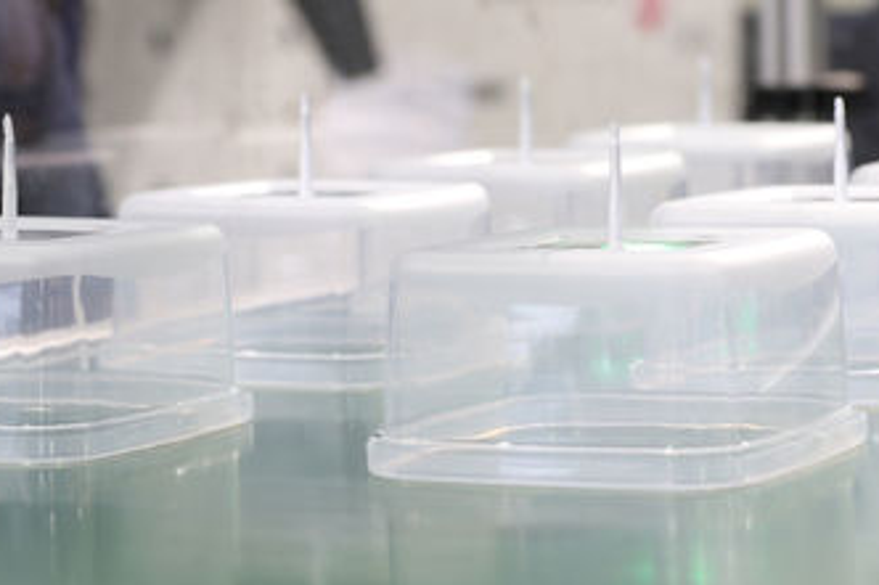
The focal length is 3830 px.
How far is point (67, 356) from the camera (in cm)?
116.8
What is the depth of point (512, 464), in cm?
111.9
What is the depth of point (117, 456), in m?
1.167
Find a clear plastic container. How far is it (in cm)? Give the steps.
Position in the image: (618, 361)
Edges: (390, 371), (840, 350)
Size in the image = √((840 − 390)² + (371 − 350)²) = 450 px
True size ≈ 13.4 cm
Depth = focal length × true size ÷ size in the image = 3830 × 13.4 ÷ 450 = 114.0 cm
